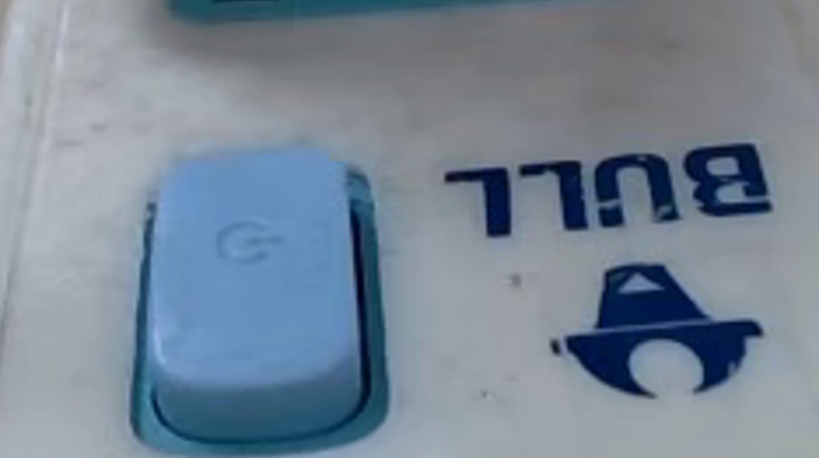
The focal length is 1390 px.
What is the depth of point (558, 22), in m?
0.09
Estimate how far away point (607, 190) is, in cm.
7.5
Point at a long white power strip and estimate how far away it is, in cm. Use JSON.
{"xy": [698, 452], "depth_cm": 6.4}
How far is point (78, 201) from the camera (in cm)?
7.7
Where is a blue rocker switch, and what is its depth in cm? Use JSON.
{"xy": [253, 351], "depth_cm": 6.6}
